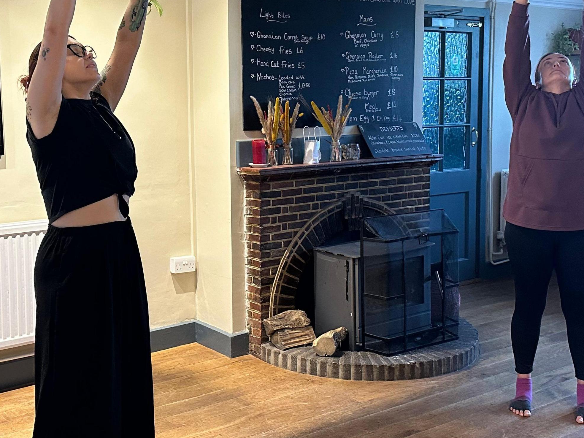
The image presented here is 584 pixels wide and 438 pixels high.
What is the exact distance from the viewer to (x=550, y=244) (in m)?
3.67

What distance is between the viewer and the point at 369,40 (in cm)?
500

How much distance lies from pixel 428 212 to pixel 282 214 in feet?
2.78

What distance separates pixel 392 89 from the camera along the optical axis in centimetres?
518

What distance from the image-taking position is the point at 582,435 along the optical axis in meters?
3.62

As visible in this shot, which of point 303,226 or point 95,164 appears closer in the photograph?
point 95,164

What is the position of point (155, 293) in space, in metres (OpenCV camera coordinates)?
(-0.86, 0.47, 4.69)

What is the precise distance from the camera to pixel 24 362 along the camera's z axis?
4123 mm

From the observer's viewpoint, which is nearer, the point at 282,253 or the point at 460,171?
the point at 282,253

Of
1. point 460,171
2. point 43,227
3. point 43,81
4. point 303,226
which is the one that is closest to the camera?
point 43,81

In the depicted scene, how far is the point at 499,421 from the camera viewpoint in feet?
12.3

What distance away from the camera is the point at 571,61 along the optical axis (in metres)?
6.82

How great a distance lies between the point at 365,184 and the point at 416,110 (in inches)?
31.2

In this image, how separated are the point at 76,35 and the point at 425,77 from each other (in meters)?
2.91

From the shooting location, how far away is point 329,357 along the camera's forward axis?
14.3 ft

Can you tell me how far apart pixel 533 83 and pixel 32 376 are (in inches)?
123

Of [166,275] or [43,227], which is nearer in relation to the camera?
[43,227]

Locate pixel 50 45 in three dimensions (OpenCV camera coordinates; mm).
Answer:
(-666, -478, 1998)

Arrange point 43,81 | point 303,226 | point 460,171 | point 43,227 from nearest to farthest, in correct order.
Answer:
point 43,81, point 43,227, point 303,226, point 460,171

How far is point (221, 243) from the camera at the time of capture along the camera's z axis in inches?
181

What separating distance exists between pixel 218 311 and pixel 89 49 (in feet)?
8.61

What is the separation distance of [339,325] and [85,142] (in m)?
2.59

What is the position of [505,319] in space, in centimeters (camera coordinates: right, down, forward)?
(146, 69, 548)
